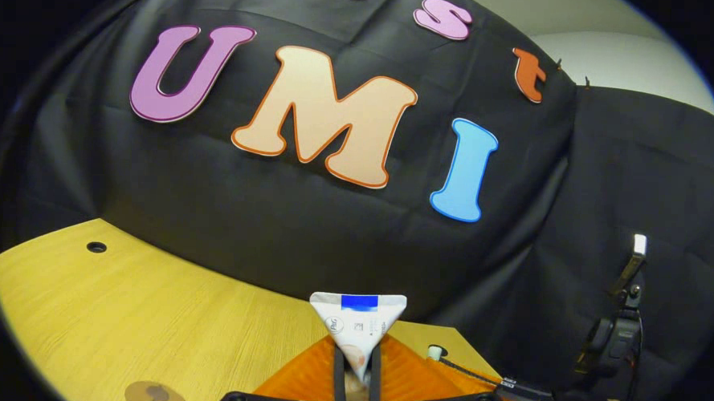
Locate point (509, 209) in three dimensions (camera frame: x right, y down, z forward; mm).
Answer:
(445, 21, 657)

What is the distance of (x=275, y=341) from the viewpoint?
0.386 m

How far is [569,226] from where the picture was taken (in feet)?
1.991

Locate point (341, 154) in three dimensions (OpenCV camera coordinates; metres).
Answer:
(-0.034, -0.117, 0.563)

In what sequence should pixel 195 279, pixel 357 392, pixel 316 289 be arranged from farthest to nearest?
pixel 316 289, pixel 195 279, pixel 357 392

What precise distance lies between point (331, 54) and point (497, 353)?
1.148 meters

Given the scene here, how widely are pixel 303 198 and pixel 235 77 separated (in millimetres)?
372

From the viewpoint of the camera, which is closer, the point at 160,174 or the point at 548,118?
the point at 160,174

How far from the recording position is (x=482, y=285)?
697 millimetres

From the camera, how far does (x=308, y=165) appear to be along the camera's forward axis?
55.5 centimetres

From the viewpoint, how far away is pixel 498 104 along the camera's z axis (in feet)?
2.054

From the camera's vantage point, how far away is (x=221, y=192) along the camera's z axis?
1.739ft

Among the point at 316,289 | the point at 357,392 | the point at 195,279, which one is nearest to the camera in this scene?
the point at 357,392

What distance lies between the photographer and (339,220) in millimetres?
584

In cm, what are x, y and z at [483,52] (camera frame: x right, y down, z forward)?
(37.6, -53.1, 59.5)

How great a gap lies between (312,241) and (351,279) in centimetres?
15.0

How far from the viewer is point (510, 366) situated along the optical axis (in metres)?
0.560

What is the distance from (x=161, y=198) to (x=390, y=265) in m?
0.616

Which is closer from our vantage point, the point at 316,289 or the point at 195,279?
the point at 195,279

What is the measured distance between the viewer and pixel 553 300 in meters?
0.555

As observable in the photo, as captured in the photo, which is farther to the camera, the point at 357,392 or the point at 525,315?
the point at 525,315

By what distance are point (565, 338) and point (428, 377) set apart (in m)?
0.761

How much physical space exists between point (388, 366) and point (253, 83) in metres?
0.617
